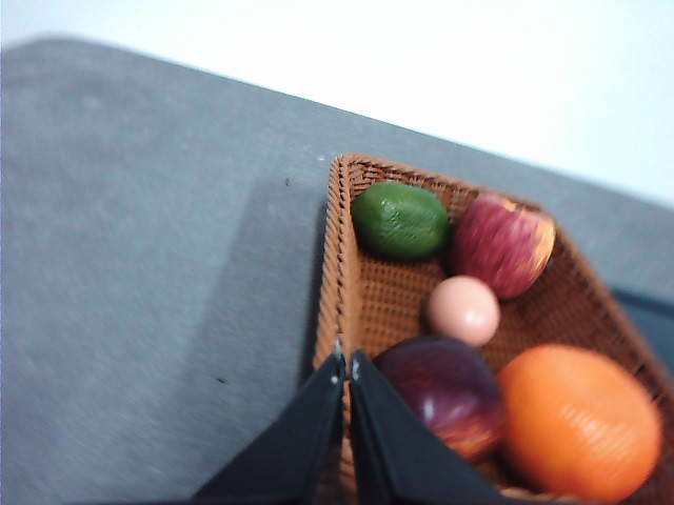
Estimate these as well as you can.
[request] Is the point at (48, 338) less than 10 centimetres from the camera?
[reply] no
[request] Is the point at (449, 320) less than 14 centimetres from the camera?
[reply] no
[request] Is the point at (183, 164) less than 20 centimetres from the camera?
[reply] no
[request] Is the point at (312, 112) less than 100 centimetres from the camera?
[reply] yes
